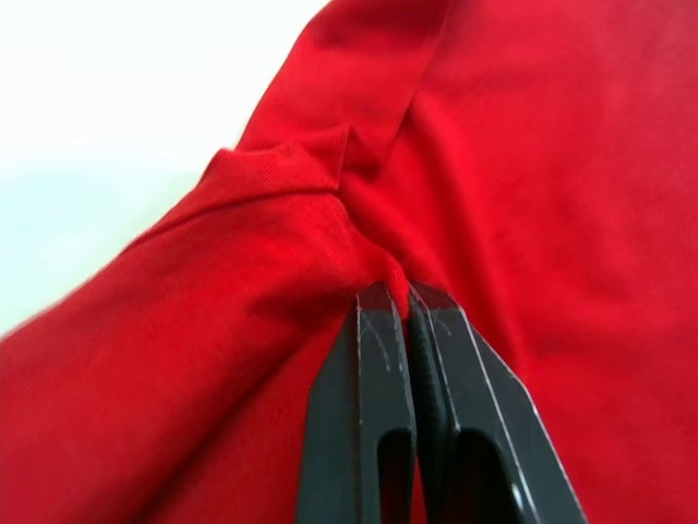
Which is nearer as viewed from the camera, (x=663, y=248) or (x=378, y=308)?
(x=378, y=308)

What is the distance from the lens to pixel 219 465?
82 millimetres

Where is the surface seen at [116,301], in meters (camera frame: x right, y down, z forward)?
(-0.049, 0.008, 0.089)

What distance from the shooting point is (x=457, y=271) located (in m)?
0.11

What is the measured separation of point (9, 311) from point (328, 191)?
3.14 inches

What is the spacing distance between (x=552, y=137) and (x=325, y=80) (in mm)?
69

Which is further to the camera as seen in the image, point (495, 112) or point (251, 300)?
point (495, 112)

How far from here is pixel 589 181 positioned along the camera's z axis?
0.12m

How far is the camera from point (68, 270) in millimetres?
105

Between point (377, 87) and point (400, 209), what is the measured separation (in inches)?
1.49

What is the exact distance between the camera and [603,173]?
0.12 m

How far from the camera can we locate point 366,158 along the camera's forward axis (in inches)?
4.52

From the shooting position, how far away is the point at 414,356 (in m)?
0.07

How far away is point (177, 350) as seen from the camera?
84mm

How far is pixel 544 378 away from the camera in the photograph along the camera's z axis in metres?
0.10

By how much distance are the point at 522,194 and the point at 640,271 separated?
35mm

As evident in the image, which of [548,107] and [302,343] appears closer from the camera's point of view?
[302,343]

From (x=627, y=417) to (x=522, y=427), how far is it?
0.05m

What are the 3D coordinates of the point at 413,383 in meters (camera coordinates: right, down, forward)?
(0.011, 0.021, 0.072)

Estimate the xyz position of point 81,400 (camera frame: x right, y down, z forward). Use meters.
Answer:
(-0.050, 0.026, 0.080)

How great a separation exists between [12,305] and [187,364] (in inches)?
2.02
